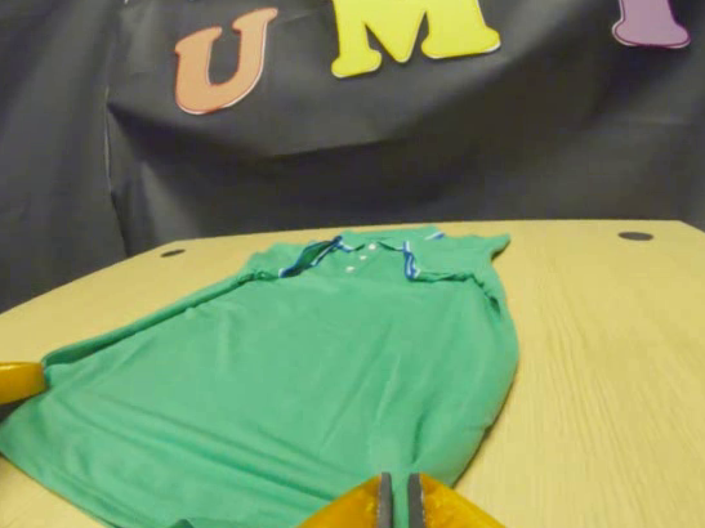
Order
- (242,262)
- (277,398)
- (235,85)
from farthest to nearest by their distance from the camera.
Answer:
(235,85)
(242,262)
(277,398)

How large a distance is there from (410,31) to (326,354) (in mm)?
711

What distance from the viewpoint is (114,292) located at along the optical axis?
1.861 feet

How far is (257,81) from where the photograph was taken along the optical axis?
2.778ft

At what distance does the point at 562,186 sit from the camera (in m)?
0.659

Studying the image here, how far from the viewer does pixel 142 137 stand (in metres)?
1.003

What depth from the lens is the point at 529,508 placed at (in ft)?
0.432

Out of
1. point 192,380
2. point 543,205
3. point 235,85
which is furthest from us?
point 235,85

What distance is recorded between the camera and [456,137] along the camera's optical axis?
709mm

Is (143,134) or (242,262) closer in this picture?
(242,262)

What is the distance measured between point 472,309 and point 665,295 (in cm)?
19.1

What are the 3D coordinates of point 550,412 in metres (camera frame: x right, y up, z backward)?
(0.107, -0.091, -0.192)

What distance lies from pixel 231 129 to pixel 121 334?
67.3 cm

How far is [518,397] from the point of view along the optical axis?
0.696 feet

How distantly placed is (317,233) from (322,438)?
62.1 centimetres

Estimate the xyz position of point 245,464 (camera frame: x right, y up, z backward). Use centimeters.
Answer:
(-5.8, -11.3, -18.2)

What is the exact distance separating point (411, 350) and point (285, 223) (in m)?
0.688

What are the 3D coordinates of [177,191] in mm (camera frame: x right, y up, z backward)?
(-468, 225, -1014)

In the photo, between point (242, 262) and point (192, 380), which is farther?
point (242, 262)

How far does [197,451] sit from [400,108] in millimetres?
722

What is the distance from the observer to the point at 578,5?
0.507 m

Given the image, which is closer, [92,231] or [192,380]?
[192,380]

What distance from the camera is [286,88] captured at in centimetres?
82.1
